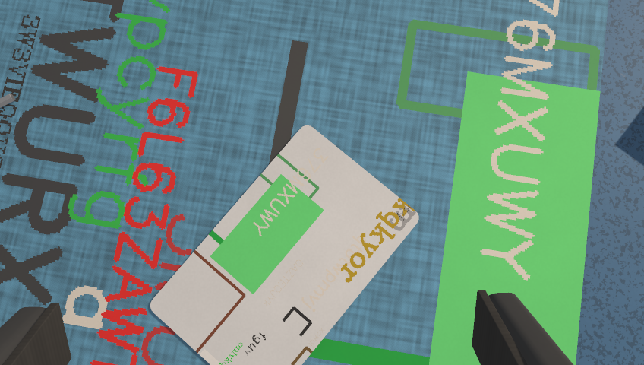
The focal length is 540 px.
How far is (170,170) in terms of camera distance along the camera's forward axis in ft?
0.640

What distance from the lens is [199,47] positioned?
20.2 cm

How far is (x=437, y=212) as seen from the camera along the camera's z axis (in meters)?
0.190

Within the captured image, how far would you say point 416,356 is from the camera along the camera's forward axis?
0.182m

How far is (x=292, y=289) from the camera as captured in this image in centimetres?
18.6

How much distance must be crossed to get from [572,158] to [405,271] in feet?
0.238

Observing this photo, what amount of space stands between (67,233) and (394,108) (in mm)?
126

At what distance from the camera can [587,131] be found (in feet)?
0.633

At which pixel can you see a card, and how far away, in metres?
(285,258), 0.188 metres

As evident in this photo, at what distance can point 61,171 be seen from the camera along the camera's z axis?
19.6cm

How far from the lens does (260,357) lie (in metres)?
0.183

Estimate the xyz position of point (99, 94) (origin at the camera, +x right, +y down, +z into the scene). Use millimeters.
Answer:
(-83, -33, 200)

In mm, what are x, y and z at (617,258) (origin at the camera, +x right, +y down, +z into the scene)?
(103, 26, 186)

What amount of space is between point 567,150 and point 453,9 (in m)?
0.067

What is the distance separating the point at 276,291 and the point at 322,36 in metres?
0.095
